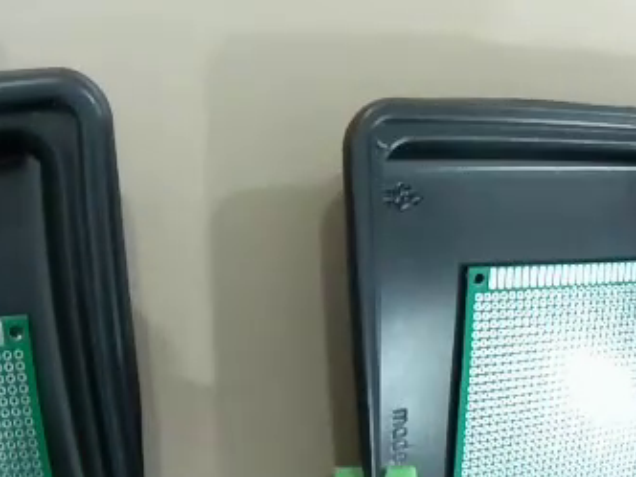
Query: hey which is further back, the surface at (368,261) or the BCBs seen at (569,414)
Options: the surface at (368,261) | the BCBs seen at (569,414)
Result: the BCBs seen at (569,414)
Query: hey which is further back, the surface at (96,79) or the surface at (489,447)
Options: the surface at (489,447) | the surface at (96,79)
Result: the surface at (489,447)
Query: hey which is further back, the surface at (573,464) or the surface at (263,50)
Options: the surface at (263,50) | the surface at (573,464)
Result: the surface at (573,464)
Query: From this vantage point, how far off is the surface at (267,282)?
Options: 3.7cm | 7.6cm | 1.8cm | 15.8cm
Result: 15.8cm
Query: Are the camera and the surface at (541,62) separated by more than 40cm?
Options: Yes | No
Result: No
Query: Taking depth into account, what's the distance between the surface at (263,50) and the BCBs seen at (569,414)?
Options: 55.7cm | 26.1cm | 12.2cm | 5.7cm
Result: 12.2cm
